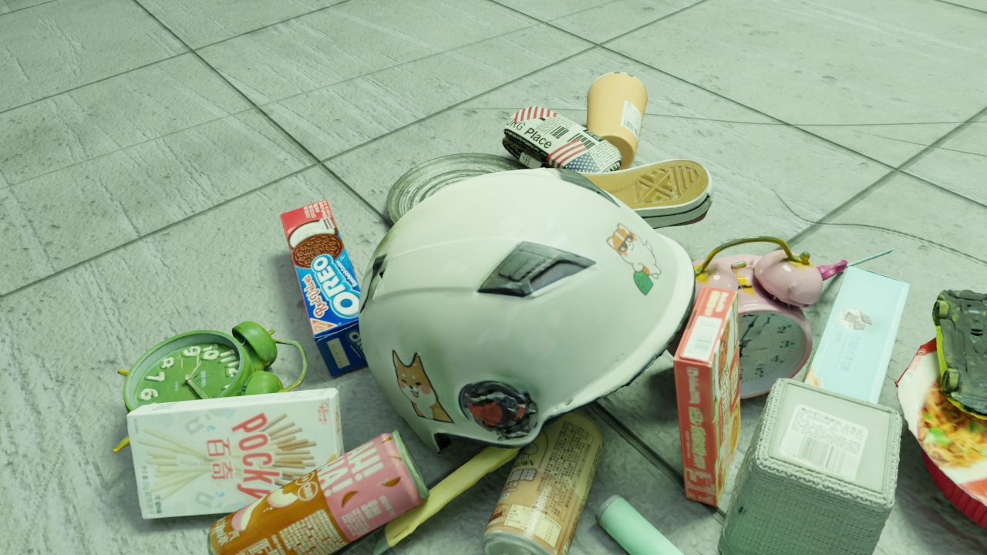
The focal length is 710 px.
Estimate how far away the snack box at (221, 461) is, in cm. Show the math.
Endpoints: (133, 462), (343, 443)
Physical span ≈ 16.3 cm
Span in the image = √((343 - 133)² + (462 - 443)²) = 211 px
Depth = focal length × physical span / span in the image = 710 × 16.3 / 211 = 54.8 cm
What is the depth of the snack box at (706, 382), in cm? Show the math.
Endpoints: (707, 286), (706, 504)
Physical span ≈ 15.6 cm
Span in the image = √((707 - 706)² + (504 - 286)²) = 218 px
Depth = focal length × physical span / span in the image = 710 × 15.6 / 218 = 50.8 cm
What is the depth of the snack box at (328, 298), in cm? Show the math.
Endpoints: (305, 205), (353, 370)
Physical span ≈ 17.2 cm
Span in the image = √((353 - 305)² + (370 - 205)²) = 172 px
Depth = focal length × physical span / span in the image = 710 × 17.2 / 172 = 71.0 cm
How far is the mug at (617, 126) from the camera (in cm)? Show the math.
Endpoints: (639, 79), (620, 168)
Physical span ≈ 11.3 cm
Span in the image = √((639 - 620)² + (168 - 79)²) = 91 px
Depth = focal length × physical span / span in the image = 710 × 11.3 / 91 = 88.2 cm
